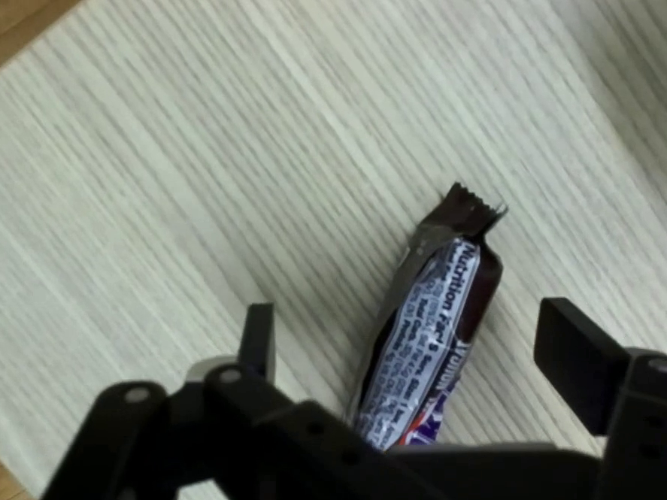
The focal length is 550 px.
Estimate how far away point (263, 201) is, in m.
0.180
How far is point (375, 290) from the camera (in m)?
0.185
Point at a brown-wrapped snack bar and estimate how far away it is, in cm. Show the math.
Location: (441, 290)
Endpoints: (383, 302), (473, 339)
Size in pixels = √((473 - 383)² + (339 - 302)²) = 97 px
Real size ≈ 2.9 cm
Distance from the camera = focal length · real size / size in pixels = 550 · 2.9 / 97 = 16.4 cm
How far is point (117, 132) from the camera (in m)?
0.175
